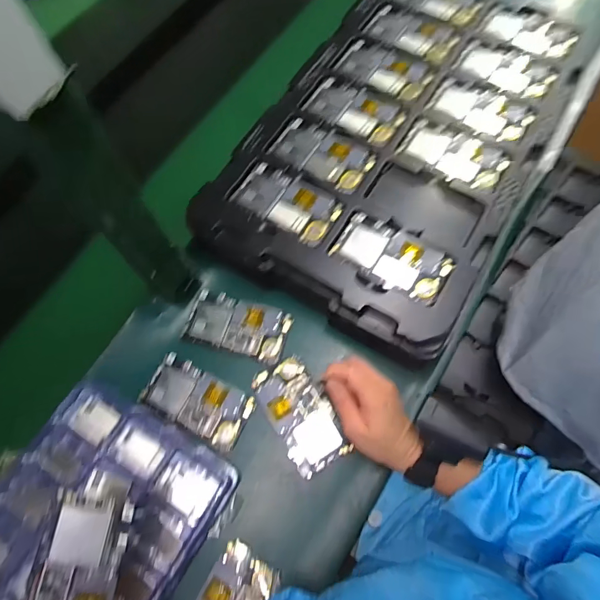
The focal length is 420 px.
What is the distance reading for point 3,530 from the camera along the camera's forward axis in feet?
1.343

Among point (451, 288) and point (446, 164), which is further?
point (446, 164)

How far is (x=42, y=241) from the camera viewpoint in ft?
2.978

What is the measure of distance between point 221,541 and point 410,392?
0.255m

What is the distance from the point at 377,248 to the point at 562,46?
0.436 metres

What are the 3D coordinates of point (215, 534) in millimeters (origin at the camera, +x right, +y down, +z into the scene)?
(-87, 242, 429)

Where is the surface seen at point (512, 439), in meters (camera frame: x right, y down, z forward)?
(0.315, 0.207, 0.616)

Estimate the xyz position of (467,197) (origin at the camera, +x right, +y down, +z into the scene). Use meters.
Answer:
(0.202, -0.124, 0.500)

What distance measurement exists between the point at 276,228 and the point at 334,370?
7.24 inches

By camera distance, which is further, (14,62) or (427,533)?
(427,533)

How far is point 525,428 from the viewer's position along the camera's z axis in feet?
2.024

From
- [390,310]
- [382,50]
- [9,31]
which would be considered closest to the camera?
[9,31]

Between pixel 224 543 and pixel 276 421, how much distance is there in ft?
0.430

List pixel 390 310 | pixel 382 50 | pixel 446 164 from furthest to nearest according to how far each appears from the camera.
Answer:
pixel 382 50 > pixel 446 164 > pixel 390 310

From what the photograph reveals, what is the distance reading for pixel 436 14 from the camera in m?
0.612

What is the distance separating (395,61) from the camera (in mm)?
578

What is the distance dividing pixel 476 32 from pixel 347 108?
0.234m

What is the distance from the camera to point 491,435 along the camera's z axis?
627 mm

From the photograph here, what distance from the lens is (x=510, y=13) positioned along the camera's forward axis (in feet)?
1.994

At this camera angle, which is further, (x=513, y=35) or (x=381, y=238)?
(x=513, y=35)

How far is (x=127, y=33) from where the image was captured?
0.835 meters

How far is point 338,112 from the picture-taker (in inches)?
21.51

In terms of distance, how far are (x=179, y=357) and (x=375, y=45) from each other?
506mm
